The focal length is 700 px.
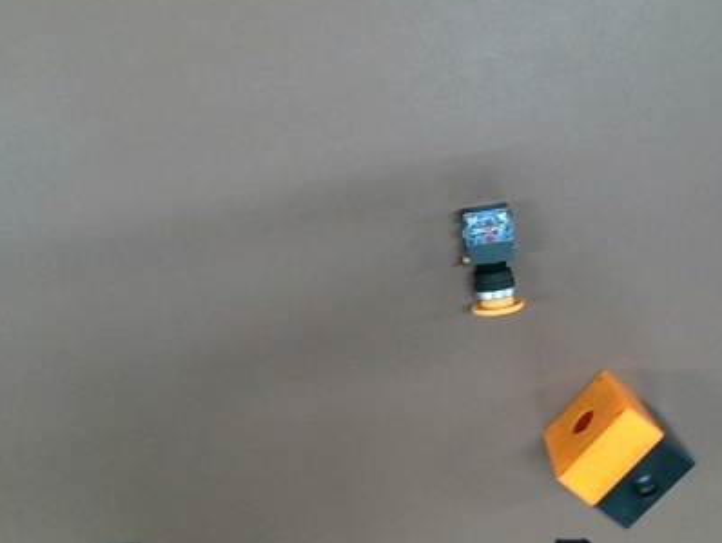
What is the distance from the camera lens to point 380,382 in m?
0.555

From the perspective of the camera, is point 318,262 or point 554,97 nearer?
point 554,97

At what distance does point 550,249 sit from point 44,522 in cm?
49.0

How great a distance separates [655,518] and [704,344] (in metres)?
0.153

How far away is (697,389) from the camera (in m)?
0.529

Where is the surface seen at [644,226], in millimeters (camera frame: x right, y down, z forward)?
(208, -33, 506)

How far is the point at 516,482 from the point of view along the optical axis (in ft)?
1.842

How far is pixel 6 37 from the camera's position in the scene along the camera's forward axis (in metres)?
0.525

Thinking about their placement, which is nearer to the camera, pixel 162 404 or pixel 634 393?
pixel 634 393

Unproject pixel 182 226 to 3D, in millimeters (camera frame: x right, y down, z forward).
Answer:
(-135, -34, 543)

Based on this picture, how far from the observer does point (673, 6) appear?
0.472 m

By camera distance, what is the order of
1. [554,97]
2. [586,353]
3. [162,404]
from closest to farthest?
[554,97] < [586,353] < [162,404]

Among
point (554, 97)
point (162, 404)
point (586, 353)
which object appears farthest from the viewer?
point (162, 404)

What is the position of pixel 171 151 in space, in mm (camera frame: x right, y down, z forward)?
(-140, -88, 531)

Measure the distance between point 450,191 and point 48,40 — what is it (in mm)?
312

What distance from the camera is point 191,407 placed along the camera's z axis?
57.7 cm

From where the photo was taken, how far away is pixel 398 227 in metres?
0.526

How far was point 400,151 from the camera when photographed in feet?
1.685

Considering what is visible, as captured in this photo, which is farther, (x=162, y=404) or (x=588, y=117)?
(x=162, y=404)

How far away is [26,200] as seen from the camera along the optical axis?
55.2 cm

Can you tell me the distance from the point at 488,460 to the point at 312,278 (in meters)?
0.204

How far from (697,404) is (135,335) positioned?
1.469 feet

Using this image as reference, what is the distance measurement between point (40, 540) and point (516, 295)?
1.529 ft
